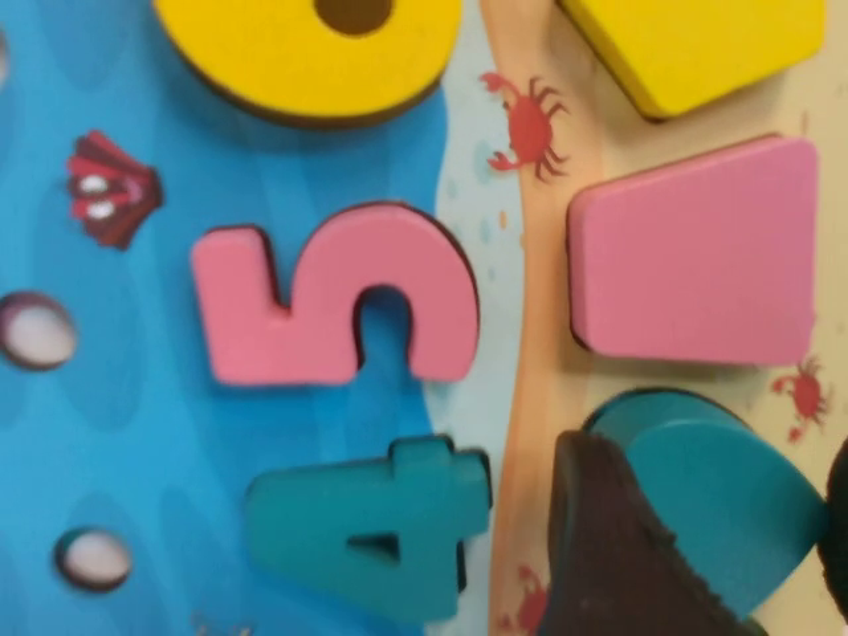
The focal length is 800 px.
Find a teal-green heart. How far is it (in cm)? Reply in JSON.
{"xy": [722, 497], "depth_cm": 11.5}
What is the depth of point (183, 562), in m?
0.13
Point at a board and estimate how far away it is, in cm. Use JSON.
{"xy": [160, 439], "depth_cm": 12.1}
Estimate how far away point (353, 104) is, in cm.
9.9
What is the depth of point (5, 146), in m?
0.11
